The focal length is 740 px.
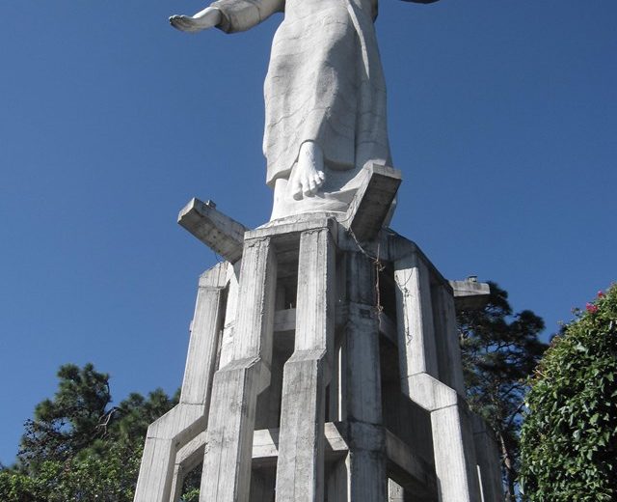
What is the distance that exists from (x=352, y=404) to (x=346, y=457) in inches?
27.4

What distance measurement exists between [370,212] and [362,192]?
0.43m

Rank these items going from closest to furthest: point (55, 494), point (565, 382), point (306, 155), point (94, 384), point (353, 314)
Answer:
point (565, 382)
point (353, 314)
point (306, 155)
point (55, 494)
point (94, 384)

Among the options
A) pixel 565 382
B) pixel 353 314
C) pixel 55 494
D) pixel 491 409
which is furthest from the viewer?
pixel 491 409

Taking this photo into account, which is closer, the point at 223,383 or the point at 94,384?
the point at 223,383

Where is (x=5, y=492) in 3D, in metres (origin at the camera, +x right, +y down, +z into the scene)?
(-6.34, 5.05, 15.37)

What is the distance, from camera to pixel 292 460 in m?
7.99

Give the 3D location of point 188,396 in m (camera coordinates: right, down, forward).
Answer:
(-1.69, 2.04, 10.36)

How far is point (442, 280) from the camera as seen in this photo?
1154 centimetres

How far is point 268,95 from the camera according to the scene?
1352cm

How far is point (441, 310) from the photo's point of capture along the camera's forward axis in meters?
11.3

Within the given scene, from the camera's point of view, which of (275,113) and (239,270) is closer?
(239,270)

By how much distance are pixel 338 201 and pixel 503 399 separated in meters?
10.8

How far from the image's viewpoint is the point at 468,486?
341 inches

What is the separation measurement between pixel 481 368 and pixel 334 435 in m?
12.2

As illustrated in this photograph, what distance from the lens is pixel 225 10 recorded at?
47.1 feet

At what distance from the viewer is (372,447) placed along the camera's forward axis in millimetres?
8797

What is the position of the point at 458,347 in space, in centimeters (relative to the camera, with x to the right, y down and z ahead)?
(231, 148, 1134)

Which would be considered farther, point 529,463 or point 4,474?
point 4,474

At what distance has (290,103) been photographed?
1316cm

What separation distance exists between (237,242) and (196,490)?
29.0ft

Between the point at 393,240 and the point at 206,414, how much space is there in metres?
3.71

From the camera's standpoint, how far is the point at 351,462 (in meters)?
8.60
